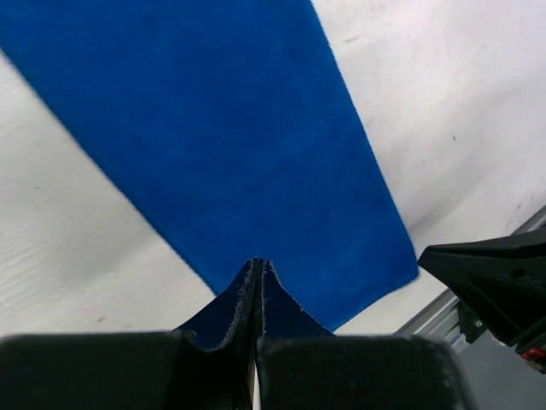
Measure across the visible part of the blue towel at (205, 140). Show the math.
Physical size ≈ 14.7 cm
Opposite edges: (131, 200), (327, 42)
Size in the image = sqrt((327 - 131)^2 + (200 - 42)^2) = 252 px
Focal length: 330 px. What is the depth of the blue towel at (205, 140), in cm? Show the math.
Depth = focal length * physical size / size in the image = 330 * 14.7 / 252 = 19.2 cm
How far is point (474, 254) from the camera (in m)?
0.230
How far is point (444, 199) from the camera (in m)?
0.313
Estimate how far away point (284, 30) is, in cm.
18.9
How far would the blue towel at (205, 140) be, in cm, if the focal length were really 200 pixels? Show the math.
Depth = focal length * physical size / size in the image = 200 * 14.7 / 252 = 11.7 cm
